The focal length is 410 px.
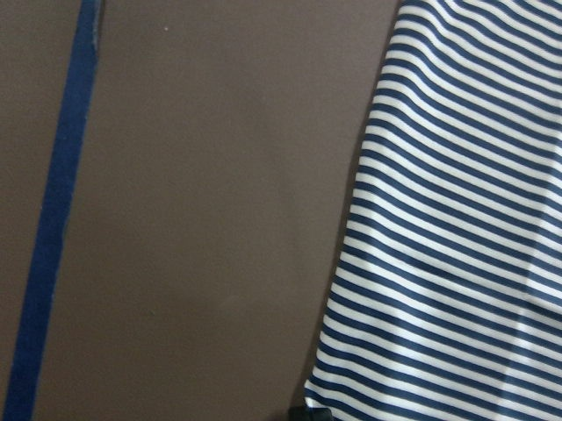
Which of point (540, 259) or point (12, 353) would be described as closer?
point (12, 353)

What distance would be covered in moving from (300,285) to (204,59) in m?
0.10

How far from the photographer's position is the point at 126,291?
15.7 centimetres

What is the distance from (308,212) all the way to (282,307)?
0.04 m

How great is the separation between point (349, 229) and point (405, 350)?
56 mm

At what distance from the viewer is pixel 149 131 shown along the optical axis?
159mm

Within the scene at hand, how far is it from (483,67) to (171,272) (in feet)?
0.53

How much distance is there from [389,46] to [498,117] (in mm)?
59

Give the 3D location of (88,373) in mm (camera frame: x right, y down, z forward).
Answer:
(-73, 61, 154)

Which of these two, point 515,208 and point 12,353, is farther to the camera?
point 515,208

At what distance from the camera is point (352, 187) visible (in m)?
0.17

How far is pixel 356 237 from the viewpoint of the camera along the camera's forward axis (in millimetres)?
169

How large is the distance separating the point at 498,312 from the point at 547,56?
118mm

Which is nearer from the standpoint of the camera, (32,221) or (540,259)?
(32,221)

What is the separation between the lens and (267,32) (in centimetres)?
16.4

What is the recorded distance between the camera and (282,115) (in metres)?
0.16

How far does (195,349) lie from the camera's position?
6.24 inches

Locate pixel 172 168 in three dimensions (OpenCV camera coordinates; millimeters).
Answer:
(-43, -17, 160)

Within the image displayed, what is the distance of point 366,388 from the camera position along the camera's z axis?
0.553 ft

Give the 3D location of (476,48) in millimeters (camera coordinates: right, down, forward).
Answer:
(86, -73, 181)

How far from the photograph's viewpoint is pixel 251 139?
0.534 ft
